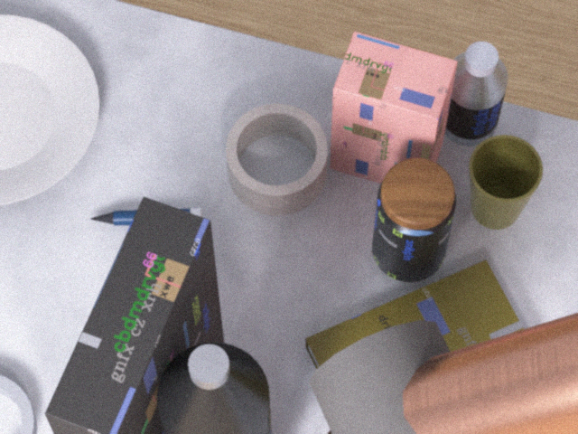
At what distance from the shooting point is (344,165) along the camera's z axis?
1.664 metres

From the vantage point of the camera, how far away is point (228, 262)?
1.643 metres

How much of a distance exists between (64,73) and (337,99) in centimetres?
31.4

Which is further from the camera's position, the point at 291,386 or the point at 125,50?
the point at 125,50

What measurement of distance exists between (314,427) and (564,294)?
0.269 metres

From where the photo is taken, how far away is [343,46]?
2491 millimetres

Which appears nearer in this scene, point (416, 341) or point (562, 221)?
point (416, 341)

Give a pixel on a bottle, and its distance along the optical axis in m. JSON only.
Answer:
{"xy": [214, 392], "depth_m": 1.291}

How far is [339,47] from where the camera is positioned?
249.0cm

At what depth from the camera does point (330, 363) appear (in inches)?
47.67

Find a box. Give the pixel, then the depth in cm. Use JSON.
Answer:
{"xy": [388, 107], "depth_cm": 152.4}

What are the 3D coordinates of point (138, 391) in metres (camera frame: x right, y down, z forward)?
(-0.113, 0.131, 1.300)

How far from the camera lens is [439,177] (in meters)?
1.524

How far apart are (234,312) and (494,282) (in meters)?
0.244

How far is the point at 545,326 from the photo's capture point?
3.691 feet

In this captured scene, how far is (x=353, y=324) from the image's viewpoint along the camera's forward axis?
5.227 feet

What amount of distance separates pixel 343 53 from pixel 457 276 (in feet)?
3.032

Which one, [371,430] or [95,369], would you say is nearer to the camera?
[371,430]

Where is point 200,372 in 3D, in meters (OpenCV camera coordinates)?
(-0.065, 0.115, 1.273)
